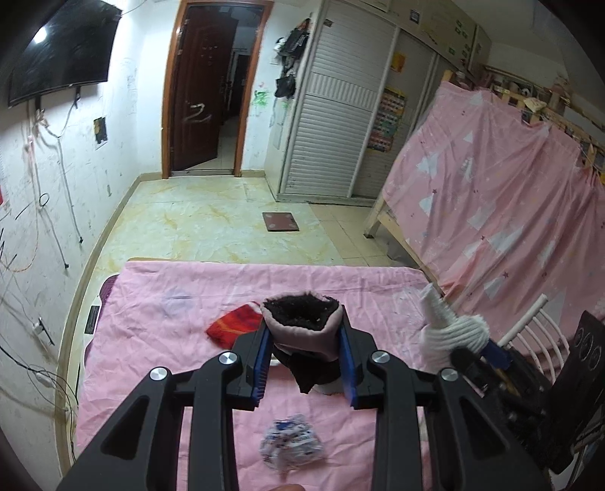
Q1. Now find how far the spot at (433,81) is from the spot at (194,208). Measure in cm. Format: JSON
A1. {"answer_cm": 265.9}

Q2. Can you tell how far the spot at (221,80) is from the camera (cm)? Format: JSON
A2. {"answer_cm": 200.8}

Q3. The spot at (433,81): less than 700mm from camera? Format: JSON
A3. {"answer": false}

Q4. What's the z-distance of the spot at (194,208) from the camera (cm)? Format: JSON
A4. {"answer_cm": 177.6}

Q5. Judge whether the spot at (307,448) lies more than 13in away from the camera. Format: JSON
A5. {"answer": false}

